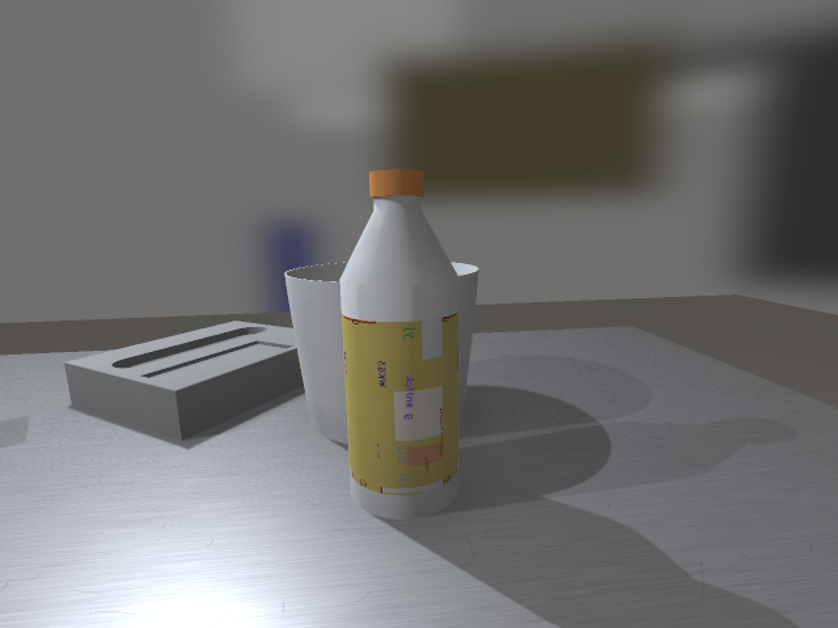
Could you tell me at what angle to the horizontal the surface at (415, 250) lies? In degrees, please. 61
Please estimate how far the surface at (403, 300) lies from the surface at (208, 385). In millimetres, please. 222
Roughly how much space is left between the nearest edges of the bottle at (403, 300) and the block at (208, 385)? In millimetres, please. 149
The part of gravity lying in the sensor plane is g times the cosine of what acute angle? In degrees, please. 12
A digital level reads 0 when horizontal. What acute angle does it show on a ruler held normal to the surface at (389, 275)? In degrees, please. 29
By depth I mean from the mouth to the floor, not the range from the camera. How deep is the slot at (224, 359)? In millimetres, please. 4
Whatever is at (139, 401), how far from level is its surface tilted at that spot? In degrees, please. 90
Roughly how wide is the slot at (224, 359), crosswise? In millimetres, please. 51
